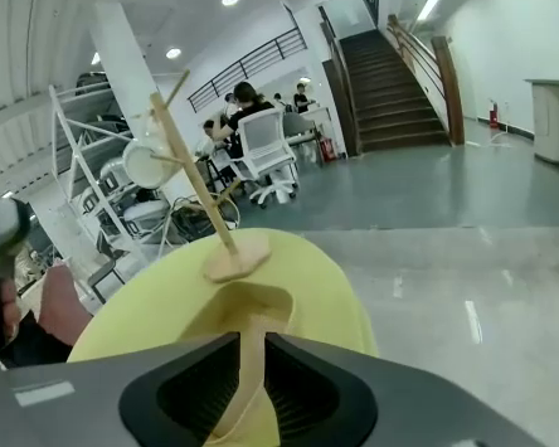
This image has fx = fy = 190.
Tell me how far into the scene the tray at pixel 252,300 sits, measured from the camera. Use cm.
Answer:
28.9 cm
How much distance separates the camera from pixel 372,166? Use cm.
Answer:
193.1 cm
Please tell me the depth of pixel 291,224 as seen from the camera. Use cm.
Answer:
139.4 cm
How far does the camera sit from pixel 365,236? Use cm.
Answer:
103.4 cm
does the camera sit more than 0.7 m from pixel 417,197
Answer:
yep
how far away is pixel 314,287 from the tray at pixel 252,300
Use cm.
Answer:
10.5 cm
